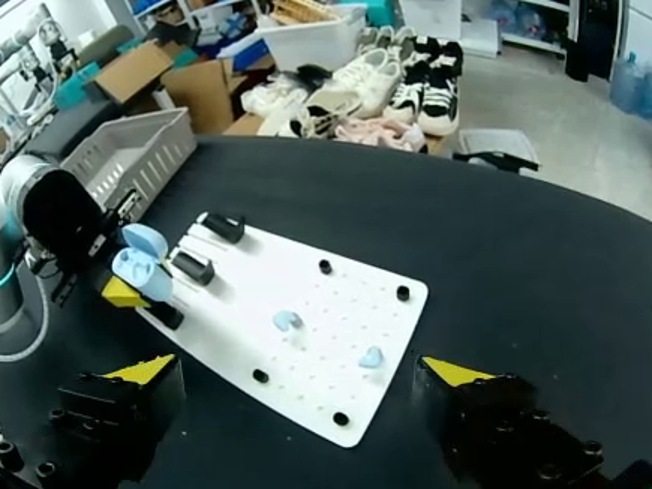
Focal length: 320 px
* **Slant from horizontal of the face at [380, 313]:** 0 degrees
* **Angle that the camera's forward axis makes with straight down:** 37 degrees
